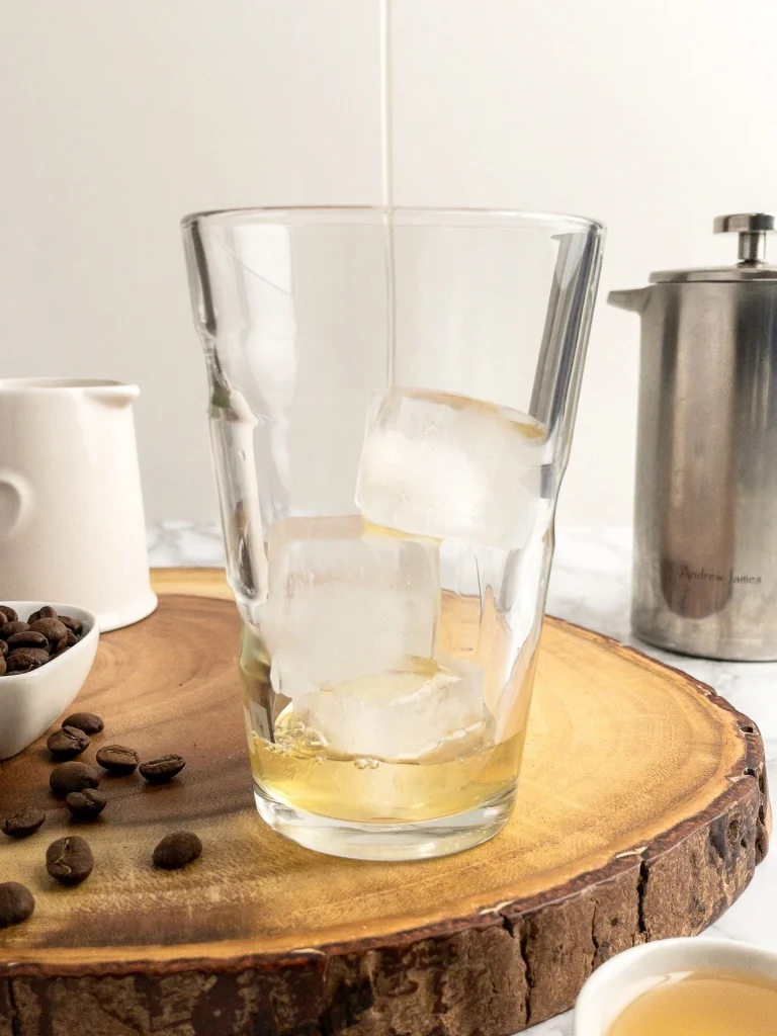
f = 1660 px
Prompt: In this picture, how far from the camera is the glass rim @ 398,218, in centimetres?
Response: I'd say 32.0 centimetres.

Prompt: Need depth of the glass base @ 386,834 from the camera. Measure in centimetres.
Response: I'd estimate 34.4 centimetres.

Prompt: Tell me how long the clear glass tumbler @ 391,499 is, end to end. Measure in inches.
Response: Roughly 5.2 inches.

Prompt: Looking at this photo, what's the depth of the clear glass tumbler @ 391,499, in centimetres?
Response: 33.7 centimetres.

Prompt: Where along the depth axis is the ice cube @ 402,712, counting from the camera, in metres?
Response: I'd estimate 0.342 metres.

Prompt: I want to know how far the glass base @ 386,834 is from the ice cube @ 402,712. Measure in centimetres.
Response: Roughly 2.6 centimetres.

